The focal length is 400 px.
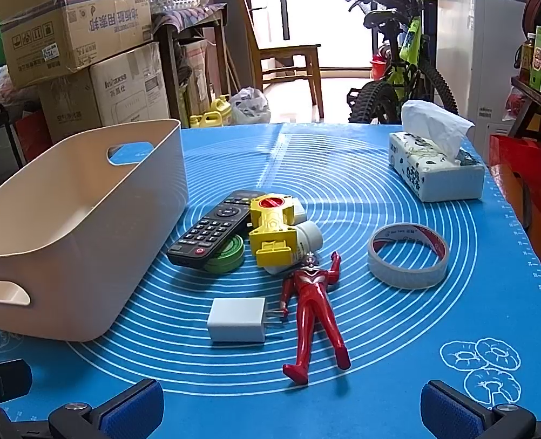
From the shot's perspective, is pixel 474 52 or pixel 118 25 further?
pixel 474 52

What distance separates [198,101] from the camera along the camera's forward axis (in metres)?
1.817

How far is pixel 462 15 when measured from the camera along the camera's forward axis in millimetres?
1399

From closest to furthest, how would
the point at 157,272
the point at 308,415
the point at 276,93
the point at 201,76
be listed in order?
the point at 308,415 → the point at 157,272 → the point at 201,76 → the point at 276,93

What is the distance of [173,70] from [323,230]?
1.247 meters

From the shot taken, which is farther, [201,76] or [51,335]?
[201,76]

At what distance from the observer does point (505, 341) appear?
285mm

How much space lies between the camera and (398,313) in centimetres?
33.0

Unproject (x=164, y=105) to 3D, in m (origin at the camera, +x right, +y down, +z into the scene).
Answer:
(-0.392, -0.430, 1.424)

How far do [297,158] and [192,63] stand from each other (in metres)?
1.309

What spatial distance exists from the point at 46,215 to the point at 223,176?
26.7cm

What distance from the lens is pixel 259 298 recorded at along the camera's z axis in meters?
0.333

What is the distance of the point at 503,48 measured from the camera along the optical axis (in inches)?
49.81

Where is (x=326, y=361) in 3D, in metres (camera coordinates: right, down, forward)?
(0.043, 0.109, 0.295)

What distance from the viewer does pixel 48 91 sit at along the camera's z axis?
1.087 m

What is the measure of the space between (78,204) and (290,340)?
404 mm

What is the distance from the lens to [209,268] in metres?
0.403
